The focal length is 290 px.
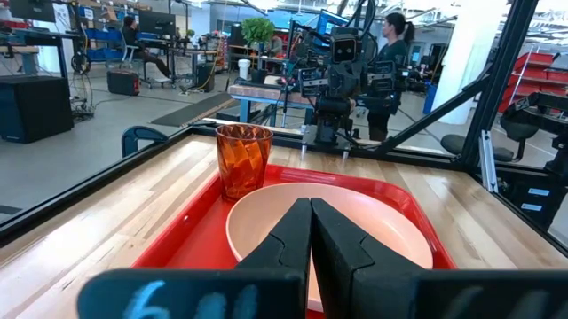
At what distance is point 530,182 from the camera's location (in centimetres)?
71.5

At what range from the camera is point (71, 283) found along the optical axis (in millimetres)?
290

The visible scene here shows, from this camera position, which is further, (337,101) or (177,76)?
(177,76)

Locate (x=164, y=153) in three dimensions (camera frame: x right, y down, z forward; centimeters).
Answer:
(-27.1, -1.9, 64.1)

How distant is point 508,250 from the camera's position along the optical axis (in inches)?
16.77

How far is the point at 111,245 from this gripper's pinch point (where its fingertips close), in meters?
0.337

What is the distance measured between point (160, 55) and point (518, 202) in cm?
556.2

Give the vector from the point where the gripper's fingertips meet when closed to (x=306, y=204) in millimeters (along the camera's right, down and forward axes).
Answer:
(-3, -5, -11)

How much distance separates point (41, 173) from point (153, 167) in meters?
2.421

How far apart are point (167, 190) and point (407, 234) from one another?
0.381 metres

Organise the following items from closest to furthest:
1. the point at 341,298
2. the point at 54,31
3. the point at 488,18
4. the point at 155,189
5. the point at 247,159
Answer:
the point at 341,298, the point at 247,159, the point at 155,189, the point at 54,31, the point at 488,18

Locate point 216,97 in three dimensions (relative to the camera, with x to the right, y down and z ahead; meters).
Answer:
(-1.259, -1.190, 5.246)

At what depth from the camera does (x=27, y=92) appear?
106.45 inches

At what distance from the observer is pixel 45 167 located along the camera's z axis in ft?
7.788

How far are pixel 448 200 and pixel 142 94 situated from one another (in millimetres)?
5578

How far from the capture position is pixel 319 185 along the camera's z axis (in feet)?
1.464

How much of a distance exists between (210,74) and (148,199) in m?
5.089

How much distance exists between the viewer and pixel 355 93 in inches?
21.35

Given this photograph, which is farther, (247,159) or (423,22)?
(423,22)

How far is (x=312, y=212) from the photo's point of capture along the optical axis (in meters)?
0.091

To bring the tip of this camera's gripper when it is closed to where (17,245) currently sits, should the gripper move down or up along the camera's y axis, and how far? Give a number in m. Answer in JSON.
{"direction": "down", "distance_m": 0.078}

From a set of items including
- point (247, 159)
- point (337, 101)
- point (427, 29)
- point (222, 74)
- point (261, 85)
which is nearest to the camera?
point (247, 159)

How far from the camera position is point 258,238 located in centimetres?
37.8

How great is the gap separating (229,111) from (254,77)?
2.976 ft

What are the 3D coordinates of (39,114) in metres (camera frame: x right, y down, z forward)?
(-2.471, -0.476, 2.850)

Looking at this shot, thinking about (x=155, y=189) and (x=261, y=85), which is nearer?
(x=155, y=189)

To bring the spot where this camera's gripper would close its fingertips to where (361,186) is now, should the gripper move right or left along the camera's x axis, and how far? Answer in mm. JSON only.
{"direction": "right", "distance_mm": 135}
